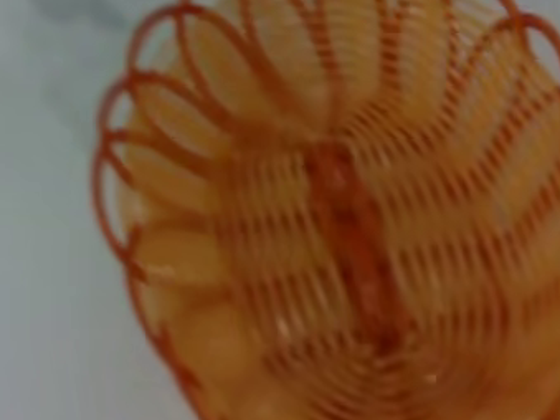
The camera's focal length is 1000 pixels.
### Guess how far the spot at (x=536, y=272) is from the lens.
approx. 274 millimetres

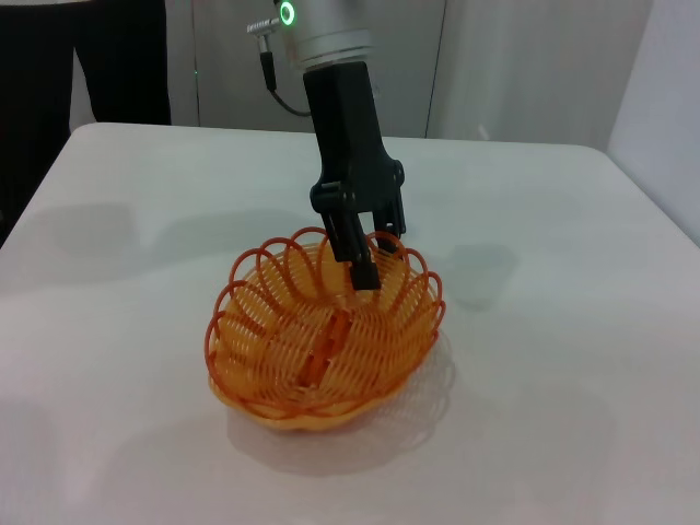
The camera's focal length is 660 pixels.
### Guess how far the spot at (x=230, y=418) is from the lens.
approx. 398 millimetres

